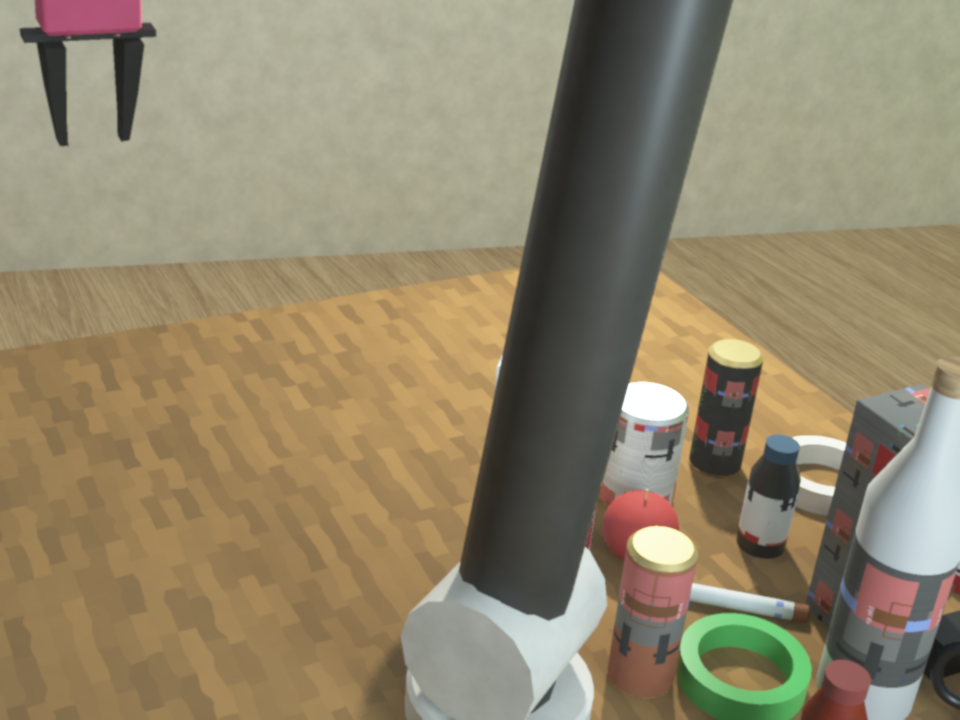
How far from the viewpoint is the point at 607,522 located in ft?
3.70

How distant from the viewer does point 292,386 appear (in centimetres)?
137.0

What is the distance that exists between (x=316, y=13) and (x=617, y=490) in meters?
2.44

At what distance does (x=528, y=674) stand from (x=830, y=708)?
0.665ft

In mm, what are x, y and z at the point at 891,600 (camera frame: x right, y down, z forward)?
(302, 176, 933)

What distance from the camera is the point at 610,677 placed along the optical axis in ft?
3.30

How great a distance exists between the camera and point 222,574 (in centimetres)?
109.3

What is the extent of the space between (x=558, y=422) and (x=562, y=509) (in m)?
0.07

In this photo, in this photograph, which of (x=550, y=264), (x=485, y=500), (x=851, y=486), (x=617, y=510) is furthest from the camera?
(x=617, y=510)

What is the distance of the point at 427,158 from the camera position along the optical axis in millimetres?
3617

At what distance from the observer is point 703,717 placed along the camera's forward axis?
0.98 metres

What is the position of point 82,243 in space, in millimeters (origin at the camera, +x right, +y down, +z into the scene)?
(-1086, -318, 3473)

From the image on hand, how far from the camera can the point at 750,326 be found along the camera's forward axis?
3481 mm

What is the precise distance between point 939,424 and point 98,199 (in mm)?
2915

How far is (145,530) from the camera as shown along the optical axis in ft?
3.73

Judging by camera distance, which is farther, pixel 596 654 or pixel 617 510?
pixel 617 510

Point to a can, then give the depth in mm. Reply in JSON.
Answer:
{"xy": [647, 443], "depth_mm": 1161}

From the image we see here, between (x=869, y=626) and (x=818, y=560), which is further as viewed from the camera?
(x=818, y=560)
